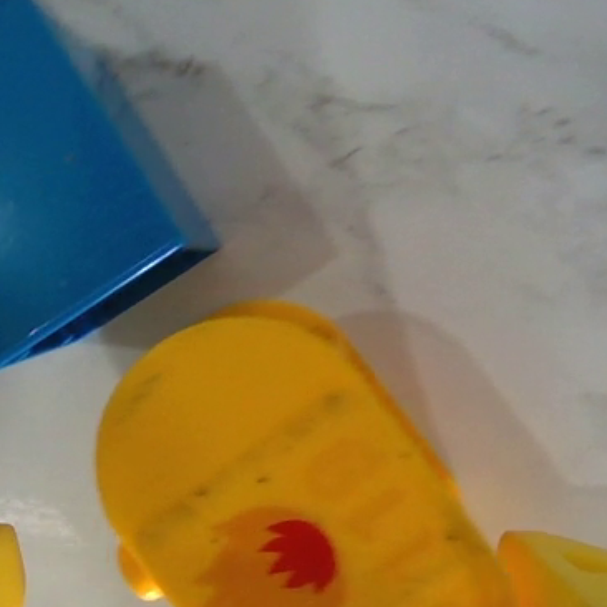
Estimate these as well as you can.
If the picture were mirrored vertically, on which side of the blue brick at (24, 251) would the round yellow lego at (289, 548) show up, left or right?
right
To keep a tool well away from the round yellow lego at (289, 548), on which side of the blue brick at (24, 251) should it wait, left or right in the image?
left
